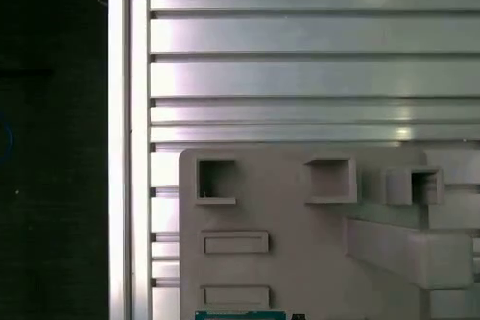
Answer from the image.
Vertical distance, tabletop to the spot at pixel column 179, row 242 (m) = 0.00
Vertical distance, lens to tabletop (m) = 0.33
